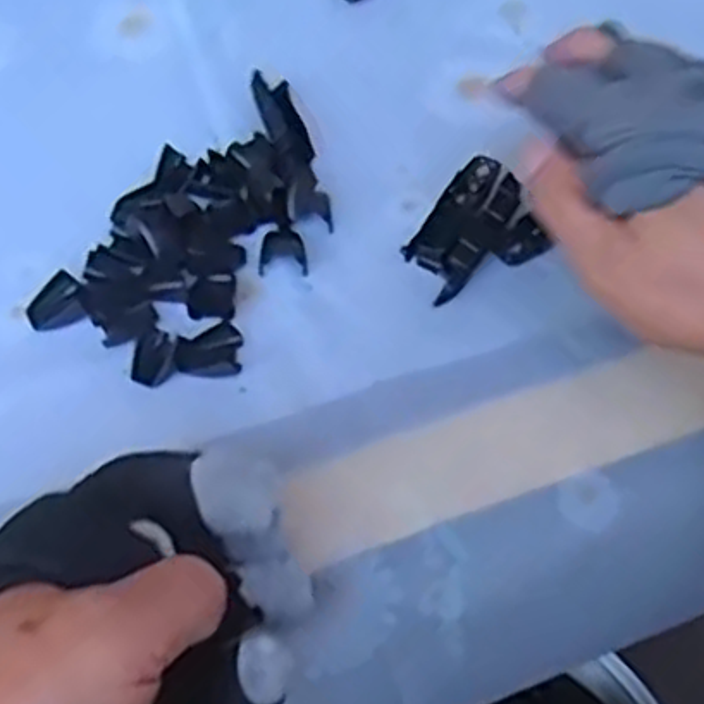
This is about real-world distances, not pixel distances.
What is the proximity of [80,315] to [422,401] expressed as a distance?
138mm

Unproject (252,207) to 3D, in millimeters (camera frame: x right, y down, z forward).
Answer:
(-41, -60, 445)

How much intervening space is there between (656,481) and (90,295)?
0.743 ft

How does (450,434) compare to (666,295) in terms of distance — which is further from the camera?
(450,434)

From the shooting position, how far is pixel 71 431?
1.300 feet

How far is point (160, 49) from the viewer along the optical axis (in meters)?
0.504

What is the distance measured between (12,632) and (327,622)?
12.7cm

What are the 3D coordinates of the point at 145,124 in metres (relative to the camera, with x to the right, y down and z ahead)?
(-0.092, -0.101, 0.480)

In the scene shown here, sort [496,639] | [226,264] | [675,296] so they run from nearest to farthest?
1. [675,296]
2. [496,639]
3. [226,264]

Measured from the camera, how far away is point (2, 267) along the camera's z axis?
0.439 metres

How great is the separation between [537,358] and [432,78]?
16.0 centimetres

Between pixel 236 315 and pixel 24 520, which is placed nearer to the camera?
pixel 24 520

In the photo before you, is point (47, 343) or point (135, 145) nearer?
point (47, 343)

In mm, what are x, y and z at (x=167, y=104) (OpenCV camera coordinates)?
(-83, -112, 485)

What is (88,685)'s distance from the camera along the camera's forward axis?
10.20 inches

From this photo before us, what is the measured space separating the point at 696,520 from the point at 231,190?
226 mm

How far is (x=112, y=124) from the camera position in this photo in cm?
48.1

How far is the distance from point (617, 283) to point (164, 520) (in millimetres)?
164

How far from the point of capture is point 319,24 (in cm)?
51.2

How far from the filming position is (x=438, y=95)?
19.11 inches

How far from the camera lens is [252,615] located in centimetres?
33.0

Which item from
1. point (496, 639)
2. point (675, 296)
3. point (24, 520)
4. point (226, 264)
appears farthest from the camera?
point (226, 264)

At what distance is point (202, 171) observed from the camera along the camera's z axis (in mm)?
455
